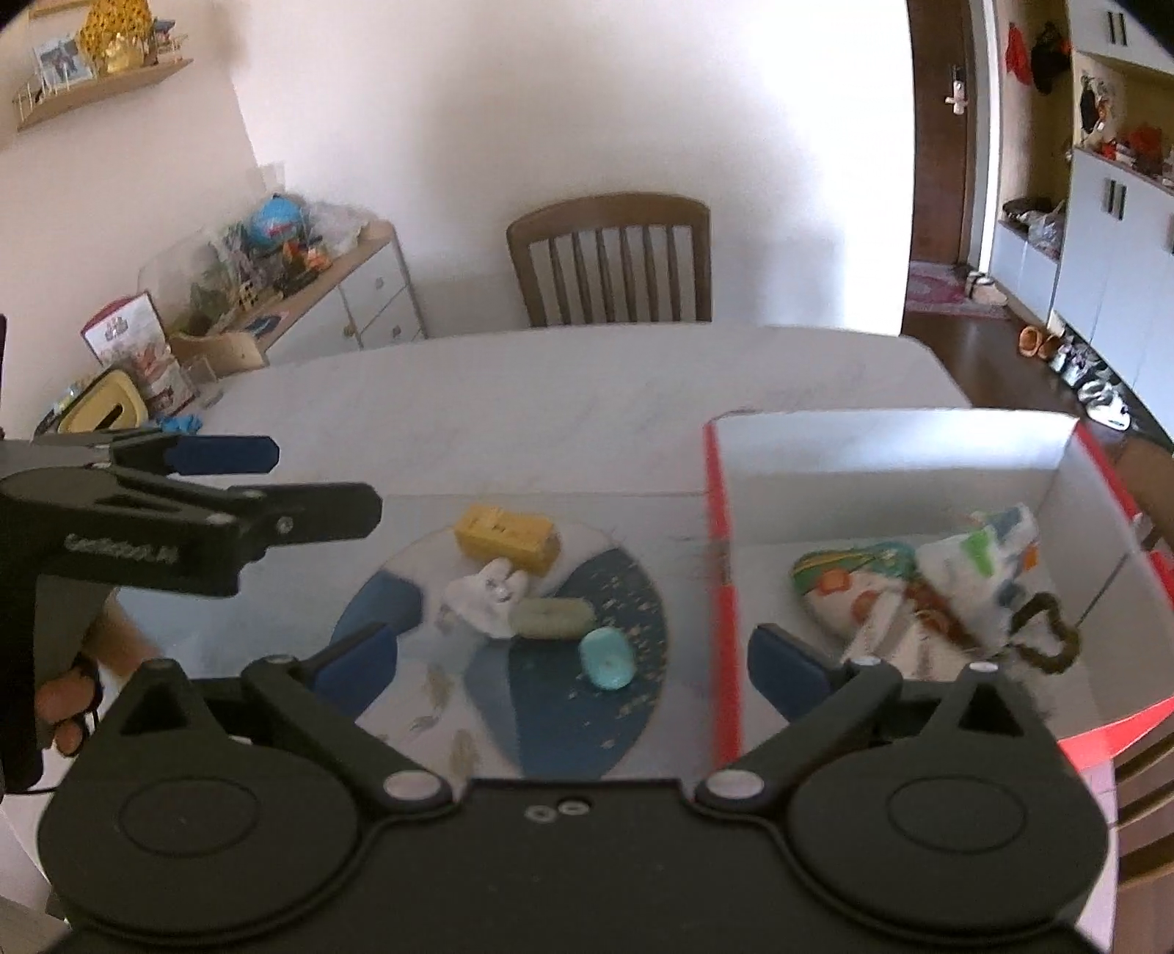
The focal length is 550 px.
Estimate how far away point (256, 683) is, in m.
0.074
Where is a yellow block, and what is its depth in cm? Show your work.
Pixel: (507, 536)
Endpoints: (455, 524), (560, 551)
Span in pixels = √((560 − 455)² + (551 − 524)²) = 108 px
Real span ≈ 8.0 cm
Depth = focal length × real span / span in pixels = 550 × 8.0 / 108 = 40.7 cm
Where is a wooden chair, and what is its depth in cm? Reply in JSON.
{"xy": [610, 257], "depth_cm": 117.9}
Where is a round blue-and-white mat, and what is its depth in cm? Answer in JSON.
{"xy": [580, 720], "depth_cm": 30.5}
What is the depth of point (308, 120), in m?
1.005
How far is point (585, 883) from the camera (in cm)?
4.3
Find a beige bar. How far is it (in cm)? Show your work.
Pixel: (551, 618)
Endpoints: (510, 618), (596, 618)
Span in pixels = 596 − 510 = 86 px
Real span ≈ 5.5 cm
Depth = focal length × real span / span in pixels = 550 × 5.5 / 86 = 35.2 cm
